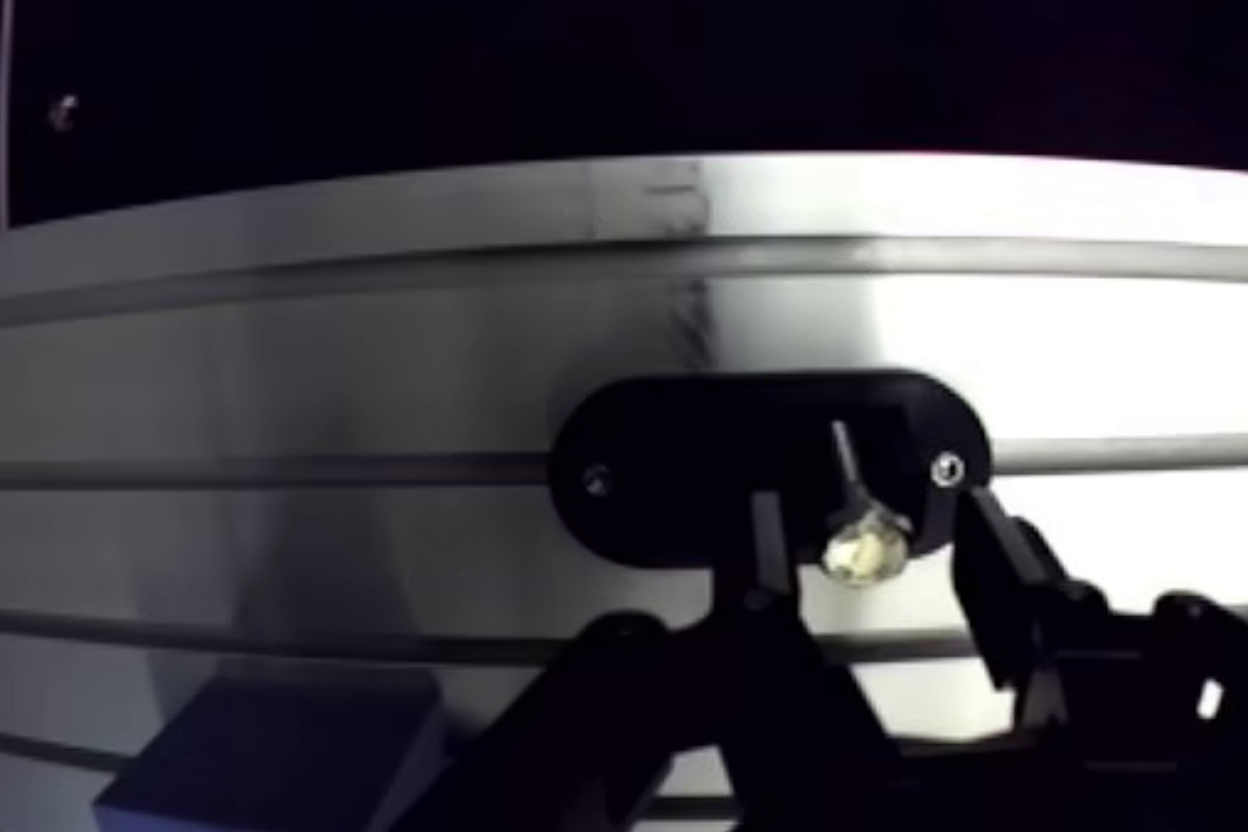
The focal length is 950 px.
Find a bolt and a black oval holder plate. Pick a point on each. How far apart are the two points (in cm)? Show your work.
Bolt: pixel (946, 456), depth ~ 21.5 cm
Black oval holder plate: pixel (678, 441), depth ~ 21.9 cm
Offset in the image plane ~ 6.2 cm
Depth offset = 21.9 - 21.5 = 0.4 cm
Straight-line distance = sqrt(offset in the image plane**2 + depth offset**2) = sqrt(6.2**2 + 0.4**2) = 6.2 cm
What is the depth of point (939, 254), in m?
0.221
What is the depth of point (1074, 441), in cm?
22.9
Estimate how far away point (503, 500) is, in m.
0.231
